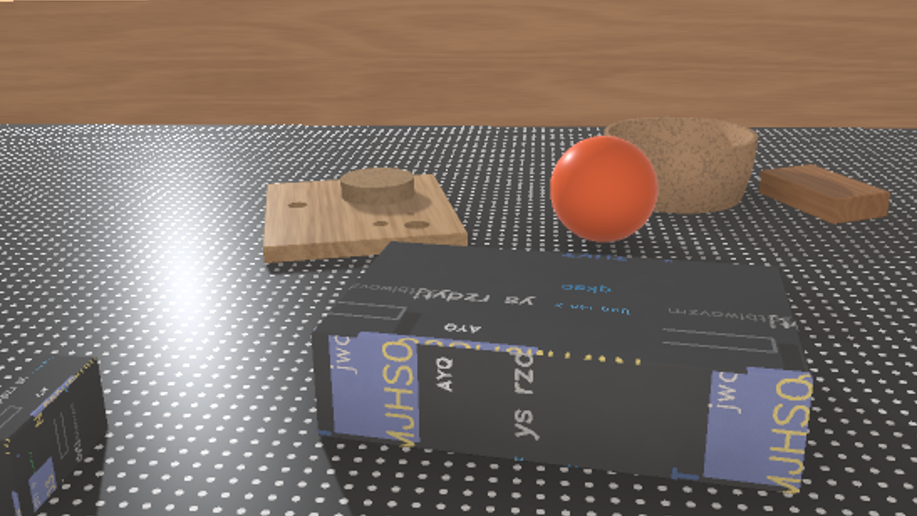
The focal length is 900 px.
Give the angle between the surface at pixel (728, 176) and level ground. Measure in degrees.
81°
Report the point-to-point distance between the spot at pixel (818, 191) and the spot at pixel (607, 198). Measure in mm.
170 mm
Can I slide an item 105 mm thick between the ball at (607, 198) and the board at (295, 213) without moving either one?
no
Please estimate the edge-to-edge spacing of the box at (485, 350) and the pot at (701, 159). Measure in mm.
208 mm
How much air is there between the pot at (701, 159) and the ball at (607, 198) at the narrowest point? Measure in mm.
32 mm
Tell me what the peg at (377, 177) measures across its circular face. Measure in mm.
53 mm
